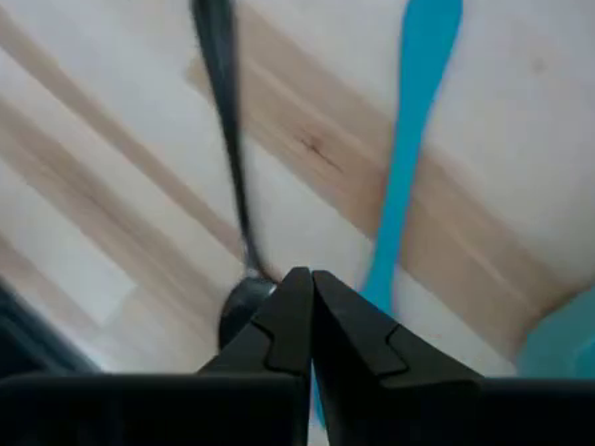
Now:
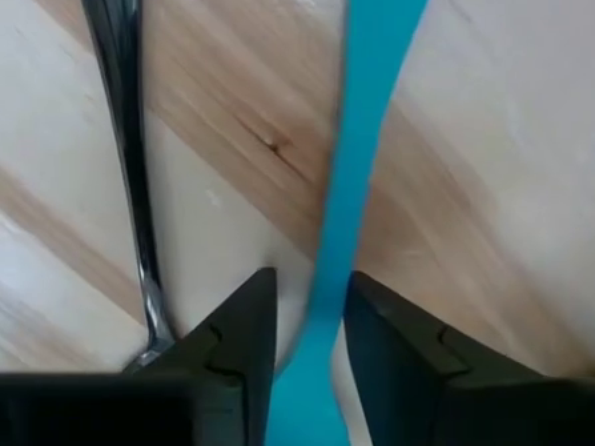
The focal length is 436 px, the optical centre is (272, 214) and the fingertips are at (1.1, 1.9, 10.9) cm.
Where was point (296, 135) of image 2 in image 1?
[325, 138]
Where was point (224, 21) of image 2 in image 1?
[277, 77]
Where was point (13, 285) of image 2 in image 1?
[169, 235]
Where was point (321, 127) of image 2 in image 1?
[340, 133]
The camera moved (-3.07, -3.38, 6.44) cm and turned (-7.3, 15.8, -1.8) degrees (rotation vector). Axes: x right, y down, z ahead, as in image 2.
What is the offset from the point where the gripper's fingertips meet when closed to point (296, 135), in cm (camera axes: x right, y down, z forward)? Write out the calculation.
Match in image 1: (325, 138)
Lens distortion: small
With the camera's turn undone = (325, 138) rotated by (7.3, -15.8, 1.8) degrees = (207, 78)
Shift in x = 207 − 296 = -89 px
Pixels from centre = 207 − 272 = -65 px
Depth = (focal length × move right − pixels from centre × move ahead) ÷ shift = (436 × (-3.07) − (-65) × 6.44) ÷ (-89) = (-1338.52 − (-418.6)) ÷ (-89) = -919.92 ÷ (-89) = 10.3 cm
Right of the camera = (x − centre x) × depth ÷ focal length = (296 − 272) × 10.3 ÷ 436 = 0.6 cm
Down from the camera = (y − centre y) × depth ÷ focal length = (135 − 214) × 10.3 ÷ 436 = -1.9 cm
From the fingertips = (right, down, depth) − fingertips = (0.6, -1.9, 10.3) − (1.1, 1.9, 10.9) = (-0.5, -3.8, -0.6) cm
Would closing now pinch that exact spot? no
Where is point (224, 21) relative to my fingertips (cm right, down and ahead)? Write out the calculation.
Match in image 1: (277, 77)
Lens distortion: small
With the camera's turn undone = (277, 77) rotated by (7.3, -15.8, 1.8) degrees = (157, 5)
Shift in x = 157 − 224 = -67 px
Pixels from centre = 157 − 272 = -115 px
Depth = (focal length × move right − pixels from centre × move ahead) ÷ shift = (436 × (-3.07) − (-115) × 6.44) ÷ (-67) = (-1338.52 − (-740.6)) ÷ (-67) = -597.92 ÷ (-67) = 8.9 cm
Right of the camera = (x − centre x) × depth ÷ focal length = (224 − 272) × 8.9 ÷ 436 = -1.0 cm
Down from the camera = (y − centre y) × depth ÷ focal length = (21 − 214) × 8.9 ÷ 436 = -3.9 cm
From the fingertips = (right, down, depth) − fingertips = (-1.0, -3.9, 8.9) − (1.1, 1.9, 10.9) = (-2.1, -5.8, -2.0) cm
Would closing now pinch that exact spot? no
